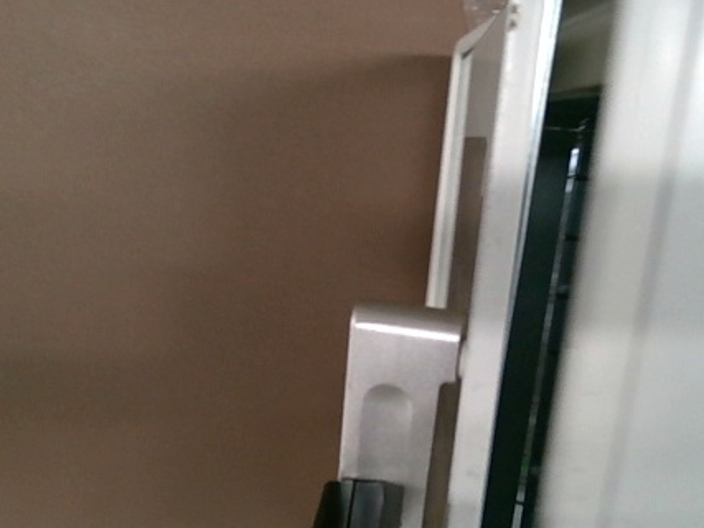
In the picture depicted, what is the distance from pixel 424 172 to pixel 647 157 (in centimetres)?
20.8

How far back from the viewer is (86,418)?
0.341m

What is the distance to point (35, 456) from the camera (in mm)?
343

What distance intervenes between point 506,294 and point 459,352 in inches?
0.84

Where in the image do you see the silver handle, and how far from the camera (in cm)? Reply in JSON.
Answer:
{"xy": [406, 373], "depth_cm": 15.1}

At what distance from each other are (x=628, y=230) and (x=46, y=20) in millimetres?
284

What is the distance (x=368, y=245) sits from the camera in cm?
33.1

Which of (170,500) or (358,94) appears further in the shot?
(170,500)

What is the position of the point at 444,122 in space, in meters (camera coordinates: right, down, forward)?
(0.047, -0.071, 0.322)

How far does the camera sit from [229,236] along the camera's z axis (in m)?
0.327

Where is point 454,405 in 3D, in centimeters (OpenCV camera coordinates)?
(2.4, 3.4, 14.8)

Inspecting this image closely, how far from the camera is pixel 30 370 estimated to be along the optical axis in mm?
334

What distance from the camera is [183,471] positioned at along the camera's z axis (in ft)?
1.145

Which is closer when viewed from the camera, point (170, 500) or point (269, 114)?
point (269, 114)

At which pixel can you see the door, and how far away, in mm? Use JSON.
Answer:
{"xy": [492, 291], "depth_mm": 133}

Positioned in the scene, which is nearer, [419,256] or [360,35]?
[360,35]

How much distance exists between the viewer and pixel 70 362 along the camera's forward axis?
1.097 ft

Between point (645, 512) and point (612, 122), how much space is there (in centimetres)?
8.5

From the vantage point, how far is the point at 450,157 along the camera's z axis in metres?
0.314
